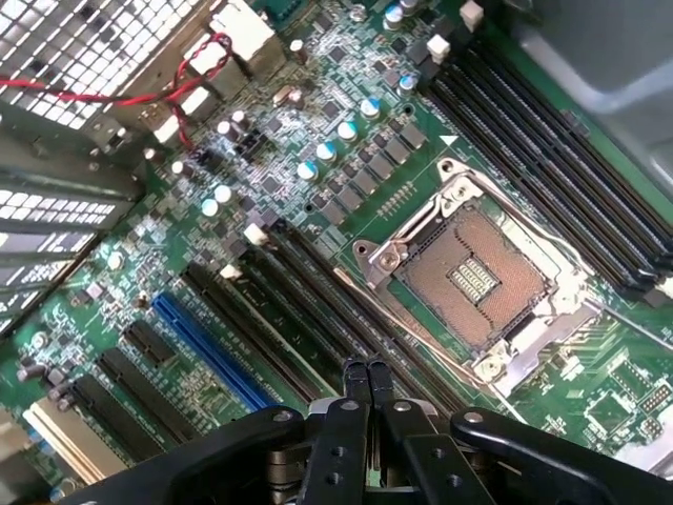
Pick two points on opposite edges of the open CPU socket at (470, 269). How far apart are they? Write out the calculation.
Physical size ≈ 8.6 cm
Endpoints: (409, 219), (557, 342)
Size in the image = √((557 − 409)² + (342 − 219)²) = 192 px
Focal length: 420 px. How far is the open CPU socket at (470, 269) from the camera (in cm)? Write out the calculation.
Depth = focal length × physical size ÷ size in the image = 420 × 8.6 ÷ 192 = 18.8 cm
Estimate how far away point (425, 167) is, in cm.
19.7
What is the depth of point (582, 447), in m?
0.088
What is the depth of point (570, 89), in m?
0.190
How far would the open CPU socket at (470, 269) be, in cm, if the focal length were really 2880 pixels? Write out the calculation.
Depth = focal length × physical size ÷ size in the image = 2880 × 8.6 ÷ 192 = 129.0 cm
